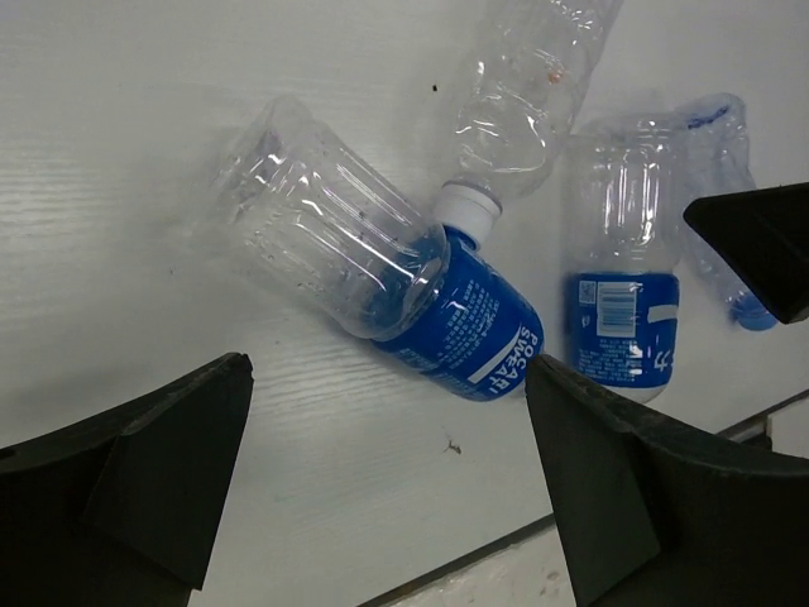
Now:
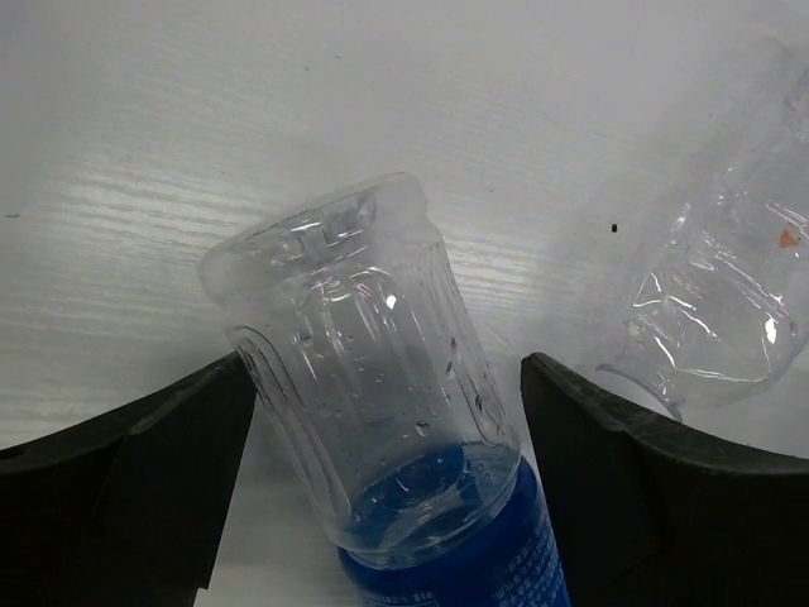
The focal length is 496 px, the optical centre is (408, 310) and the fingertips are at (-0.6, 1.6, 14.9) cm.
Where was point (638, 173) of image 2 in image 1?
[443, 43]
